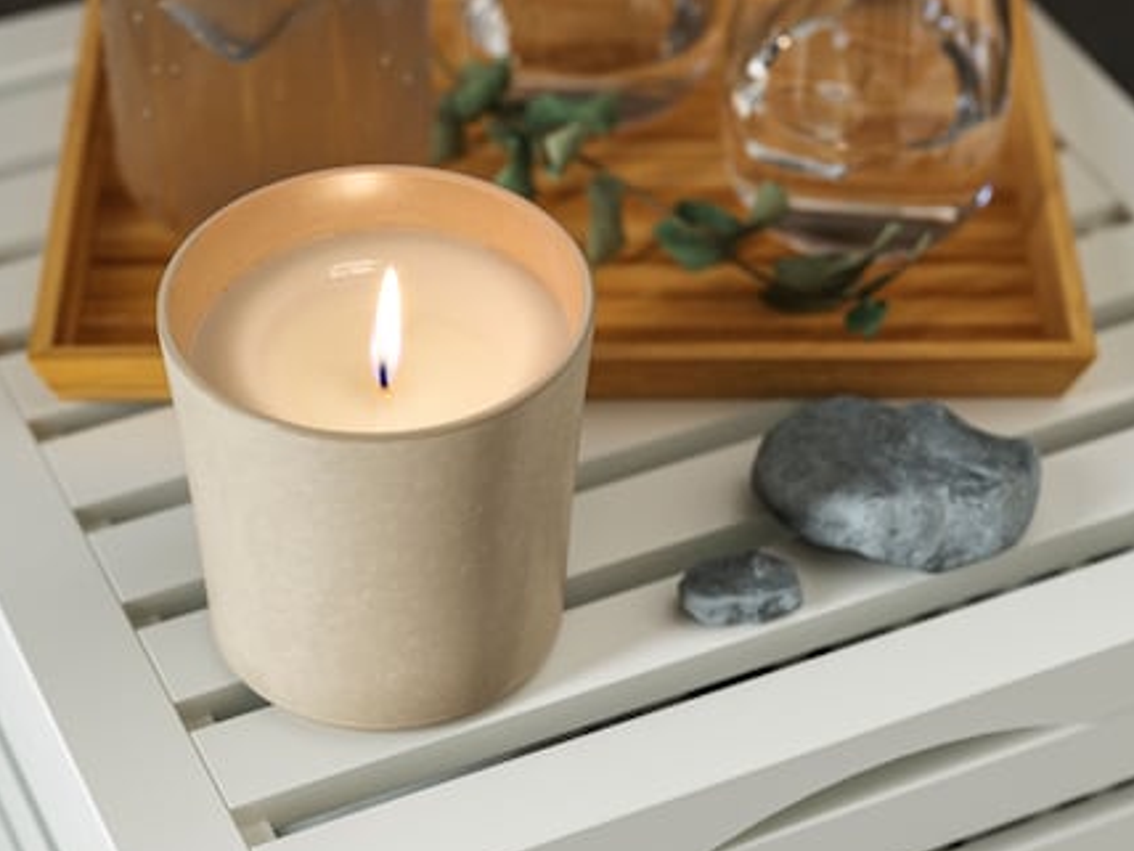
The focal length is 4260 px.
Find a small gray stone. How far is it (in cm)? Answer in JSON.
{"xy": [896, 481], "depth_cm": 118.2}
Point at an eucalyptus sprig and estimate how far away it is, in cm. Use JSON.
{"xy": [676, 224], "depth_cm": 127.0}
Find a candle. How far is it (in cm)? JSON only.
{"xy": [380, 438], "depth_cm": 107.3}
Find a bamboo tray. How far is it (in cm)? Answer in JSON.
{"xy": [642, 295], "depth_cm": 127.3}
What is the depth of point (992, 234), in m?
1.30
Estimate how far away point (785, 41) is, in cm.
128.3
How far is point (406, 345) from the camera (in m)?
1.14
